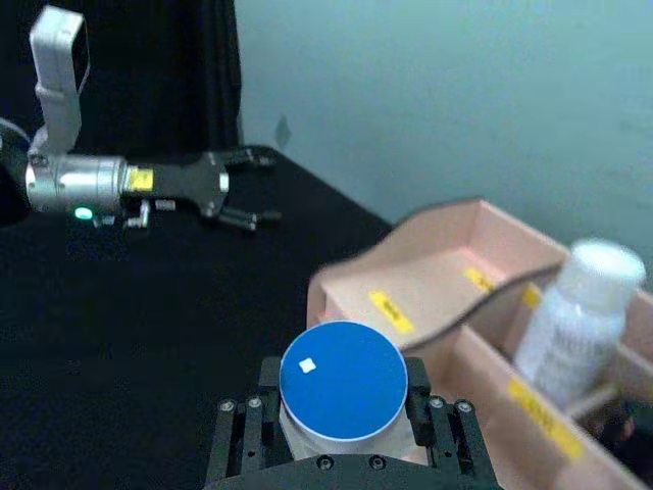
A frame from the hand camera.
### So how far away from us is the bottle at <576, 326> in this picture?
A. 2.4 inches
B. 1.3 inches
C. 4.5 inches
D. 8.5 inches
D. 8.5 inches

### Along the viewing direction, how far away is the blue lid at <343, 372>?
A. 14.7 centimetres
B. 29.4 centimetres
A. 14.7 centimetres

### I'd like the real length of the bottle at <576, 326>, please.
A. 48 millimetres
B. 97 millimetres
B. 97 millimetres

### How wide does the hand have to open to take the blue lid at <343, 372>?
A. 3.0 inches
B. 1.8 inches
B. 1.8 inches

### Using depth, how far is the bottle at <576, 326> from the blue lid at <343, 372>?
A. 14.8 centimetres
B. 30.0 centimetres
A. 14.8 centimetres

